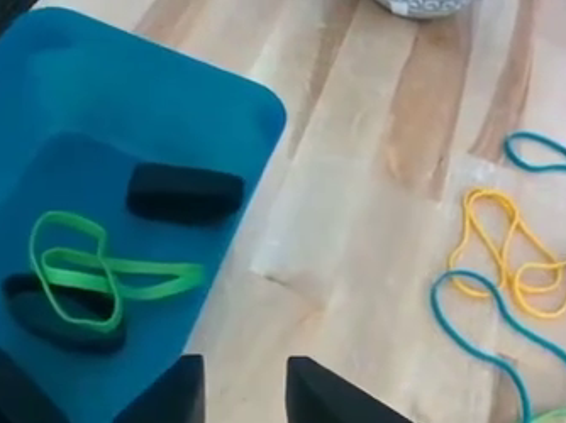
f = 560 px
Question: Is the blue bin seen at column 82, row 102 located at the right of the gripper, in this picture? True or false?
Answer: false

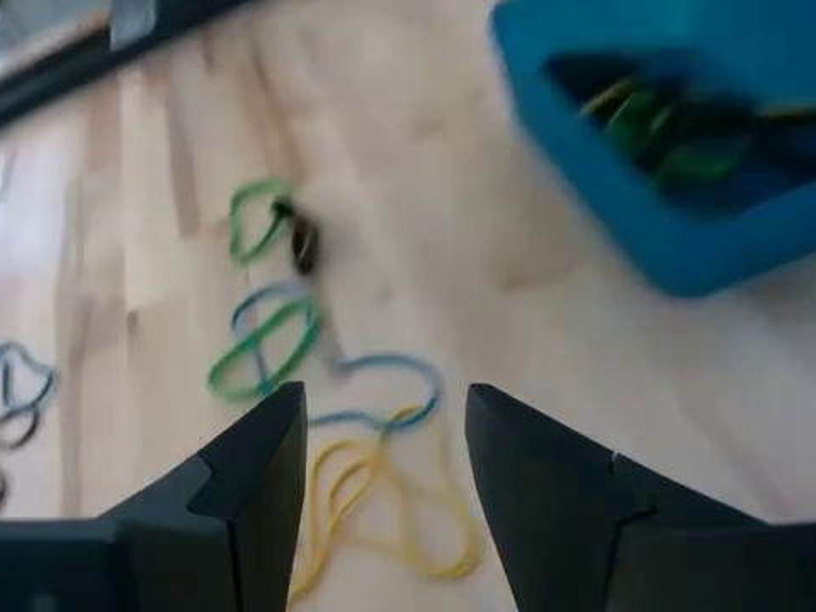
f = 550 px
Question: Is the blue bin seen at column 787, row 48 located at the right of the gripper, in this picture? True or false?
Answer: true

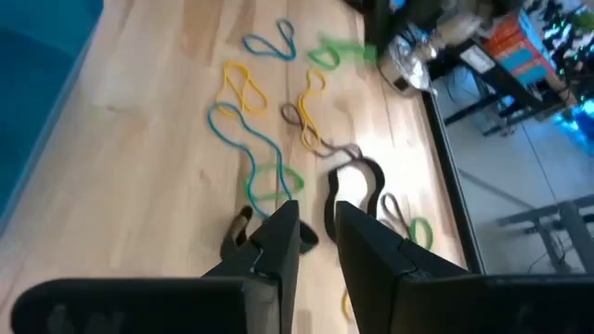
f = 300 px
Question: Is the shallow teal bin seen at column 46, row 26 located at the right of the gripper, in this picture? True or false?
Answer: false

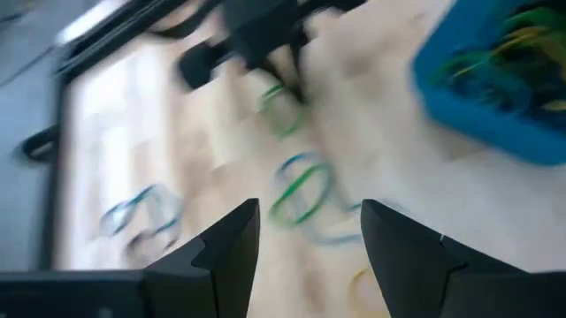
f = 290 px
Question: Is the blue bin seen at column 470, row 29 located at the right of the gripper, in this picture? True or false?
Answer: true

